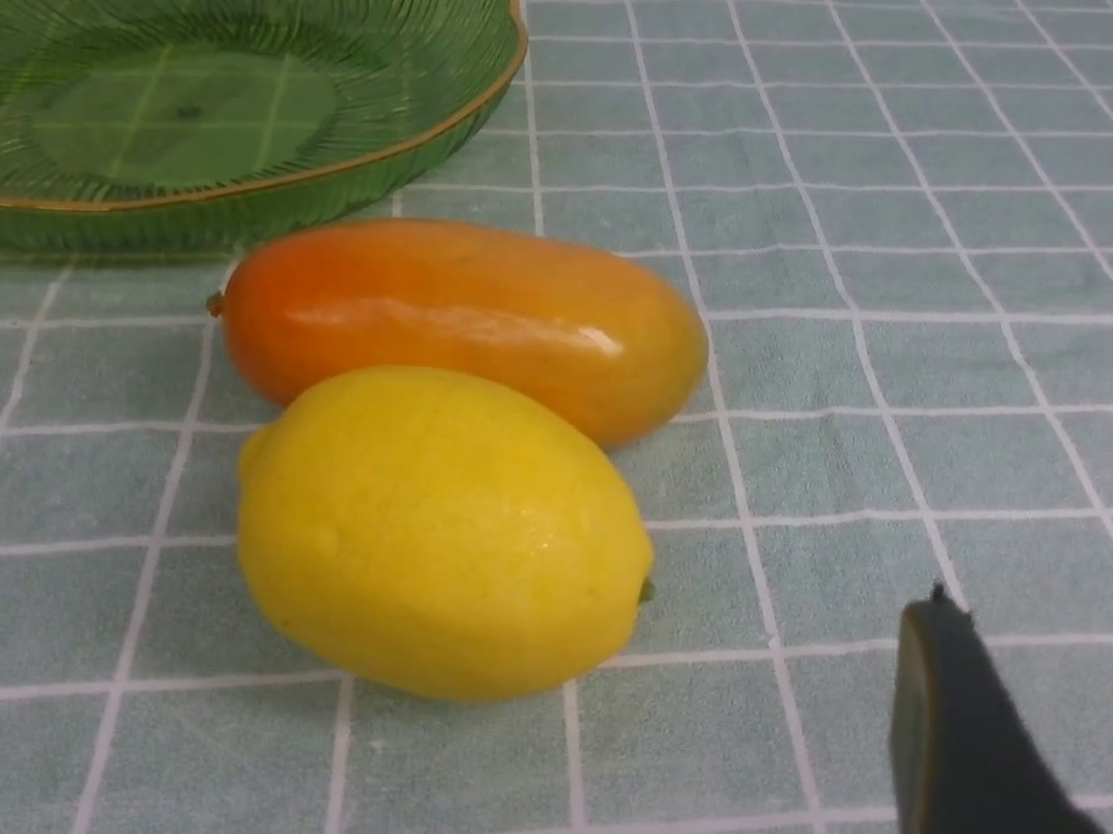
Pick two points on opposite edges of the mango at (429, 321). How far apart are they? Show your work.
Real size ≈ 11.8 cm
Endpoints: (223, 293), (706, 359)
Size in pixels = sqrt((706 - 223)^2 + (359 - 293)^2) = 487 px
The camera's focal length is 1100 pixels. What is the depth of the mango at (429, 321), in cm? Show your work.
Depth = focal length * real size / size in pixels = 1100 * 11.8 / 487 = 26.7 cm
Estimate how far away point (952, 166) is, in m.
0.42
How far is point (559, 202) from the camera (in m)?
0.39
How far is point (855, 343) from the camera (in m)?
0.34
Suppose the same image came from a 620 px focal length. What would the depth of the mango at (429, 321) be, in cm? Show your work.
Depth = focal length * real size / size in pixels = 620 * 11.8 / 487 = 15.0 cm
